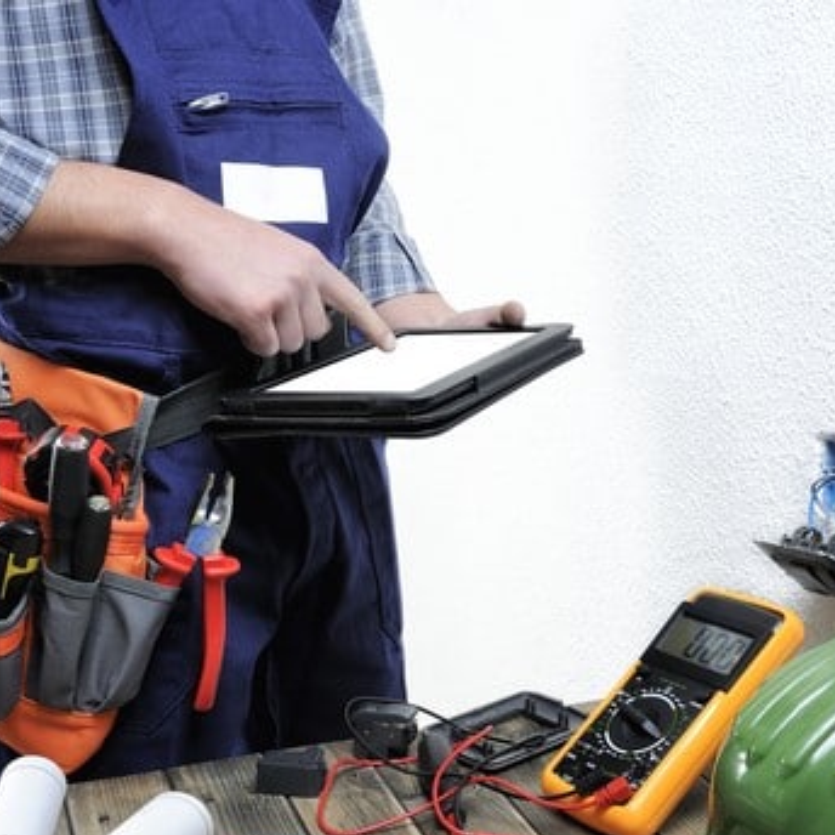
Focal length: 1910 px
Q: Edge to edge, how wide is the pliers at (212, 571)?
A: About 0.06 m.
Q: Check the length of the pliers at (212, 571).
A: 0.16 m end to end.
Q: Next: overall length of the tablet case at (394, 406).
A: It's about 0.24 m long.
